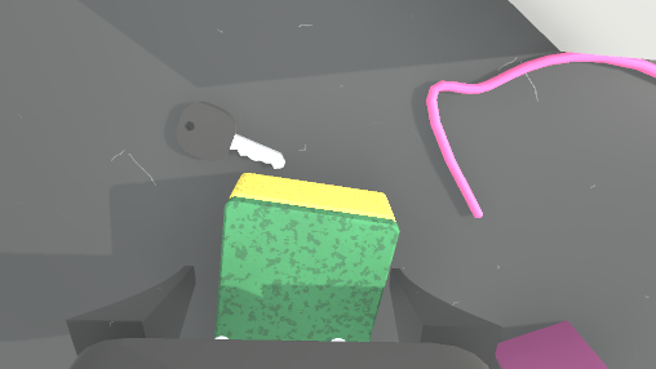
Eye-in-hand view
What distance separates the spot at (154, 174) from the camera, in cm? 15.4 cm.
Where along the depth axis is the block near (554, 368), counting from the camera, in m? 0.173 m.
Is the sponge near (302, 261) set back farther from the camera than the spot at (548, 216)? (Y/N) N.
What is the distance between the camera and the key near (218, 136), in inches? 5.7 in.
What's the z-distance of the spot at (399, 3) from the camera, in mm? 130 mm.
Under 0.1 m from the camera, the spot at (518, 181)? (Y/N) N.
